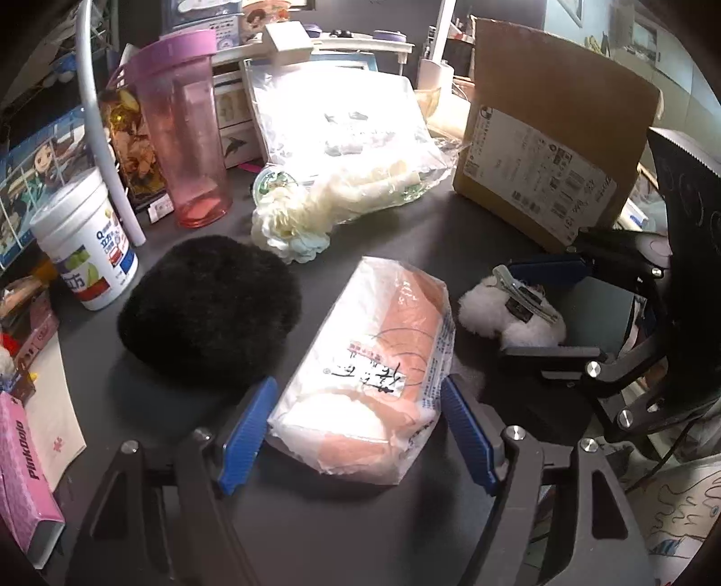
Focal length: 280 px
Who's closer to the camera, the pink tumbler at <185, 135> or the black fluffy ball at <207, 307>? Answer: That's the black fluffy ball.
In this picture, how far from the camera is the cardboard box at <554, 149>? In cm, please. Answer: That's 14.4 cm.
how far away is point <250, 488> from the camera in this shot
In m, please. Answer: About 0.093 m.
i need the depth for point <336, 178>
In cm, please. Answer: Around 16.5 cm.
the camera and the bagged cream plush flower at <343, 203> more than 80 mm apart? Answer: yes
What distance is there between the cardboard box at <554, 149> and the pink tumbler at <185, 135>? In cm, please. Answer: I'd say 27.6 cm.
